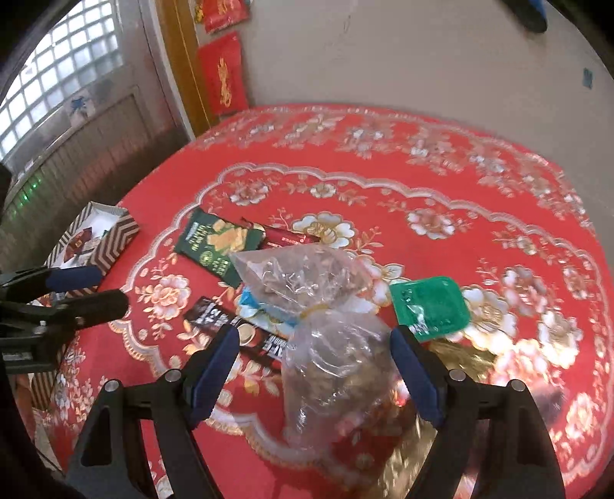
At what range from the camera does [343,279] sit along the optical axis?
12.7 centimetres

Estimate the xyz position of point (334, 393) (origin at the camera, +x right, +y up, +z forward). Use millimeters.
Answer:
(10, -60, 98)

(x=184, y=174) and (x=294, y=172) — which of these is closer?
(x=294, y=172)

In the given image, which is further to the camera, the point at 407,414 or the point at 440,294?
the point at 440,294

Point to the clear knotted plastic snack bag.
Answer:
(329,345)

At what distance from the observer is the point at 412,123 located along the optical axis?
0.363m

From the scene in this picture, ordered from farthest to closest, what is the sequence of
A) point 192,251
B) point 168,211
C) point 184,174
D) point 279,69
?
point 279,69 → point 184,174 → point 168,211 → point 192,251

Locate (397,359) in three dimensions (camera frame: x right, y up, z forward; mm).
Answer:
(39, -44, 98)

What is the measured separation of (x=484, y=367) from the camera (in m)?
0.105

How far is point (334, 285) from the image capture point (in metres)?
0.124

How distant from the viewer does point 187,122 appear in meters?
0.570

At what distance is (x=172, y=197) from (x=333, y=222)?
244 millimetres

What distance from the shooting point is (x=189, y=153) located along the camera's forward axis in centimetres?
39.3

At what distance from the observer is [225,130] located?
0.441m

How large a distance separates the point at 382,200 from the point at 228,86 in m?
0.610

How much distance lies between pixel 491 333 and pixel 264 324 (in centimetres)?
17.2

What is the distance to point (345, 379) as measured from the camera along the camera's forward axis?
99 millimetres

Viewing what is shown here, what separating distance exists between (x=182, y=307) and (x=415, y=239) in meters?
0.213
